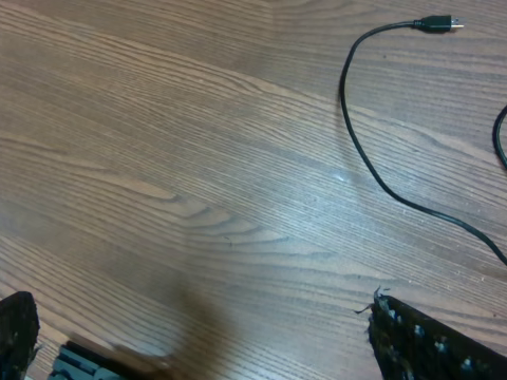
Measured from the fingertips, the black plug is 17in away.
